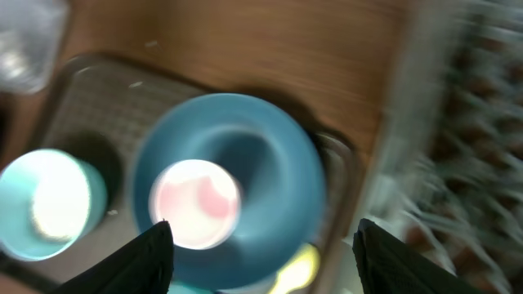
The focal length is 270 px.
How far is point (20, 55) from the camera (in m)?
0.355
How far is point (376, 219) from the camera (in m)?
0.246
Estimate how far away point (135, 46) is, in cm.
35.6
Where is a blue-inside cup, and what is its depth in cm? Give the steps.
Location: (44, 163)
Endpoints: (53, 149), (53, 256)
Span in pixels = 256 - 149 = 107 px
Physical span ≈ 11.7 cm
Depth = focal length × physical span / span in pixels = 270 × 11.7 / 107 = 29.5 cm
